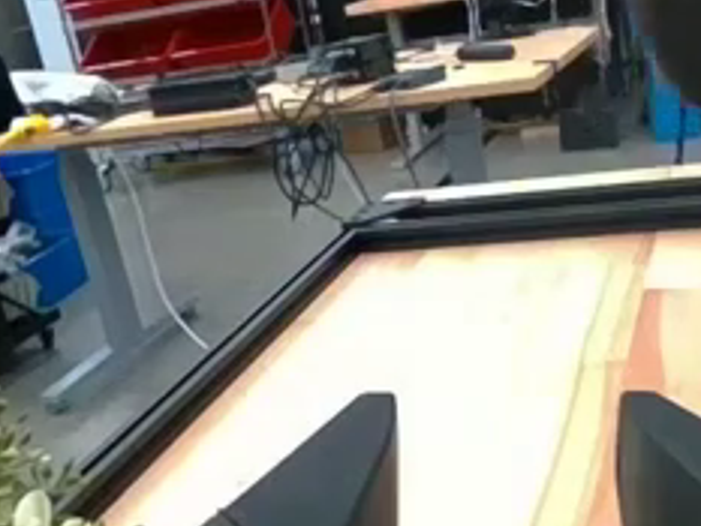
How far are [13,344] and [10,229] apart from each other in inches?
15.75

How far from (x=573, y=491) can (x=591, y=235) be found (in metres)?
0.368

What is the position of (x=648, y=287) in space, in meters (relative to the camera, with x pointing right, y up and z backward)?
(0.202, -0.016, -0.645)

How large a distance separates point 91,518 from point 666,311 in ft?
1.178

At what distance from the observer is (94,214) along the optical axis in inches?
122.55

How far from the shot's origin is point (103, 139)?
2452 millimetres

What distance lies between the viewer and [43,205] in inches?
140.12

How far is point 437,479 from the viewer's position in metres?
0.472

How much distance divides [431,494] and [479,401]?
9.1 cm

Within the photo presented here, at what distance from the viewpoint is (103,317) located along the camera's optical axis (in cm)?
323.6

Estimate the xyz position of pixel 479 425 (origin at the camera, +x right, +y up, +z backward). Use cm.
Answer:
(7.0, -8.7, -51.6)

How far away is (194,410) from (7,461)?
42.2 cm

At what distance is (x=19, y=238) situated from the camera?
11.520 feet

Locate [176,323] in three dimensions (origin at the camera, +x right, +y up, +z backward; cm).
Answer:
(-55.3, -19.4, -317.4)

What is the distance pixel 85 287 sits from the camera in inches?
144.85

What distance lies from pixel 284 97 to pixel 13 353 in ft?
5.490

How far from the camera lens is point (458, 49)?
2.425m

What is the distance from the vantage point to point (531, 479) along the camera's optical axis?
45.4cm
